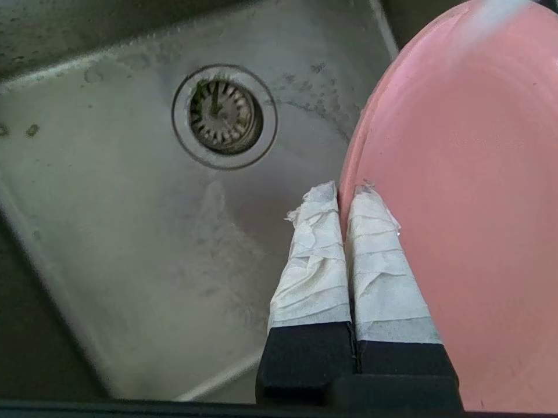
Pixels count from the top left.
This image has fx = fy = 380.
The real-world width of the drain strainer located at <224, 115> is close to 4.6 in.
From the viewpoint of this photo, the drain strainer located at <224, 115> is 17.2 in away.
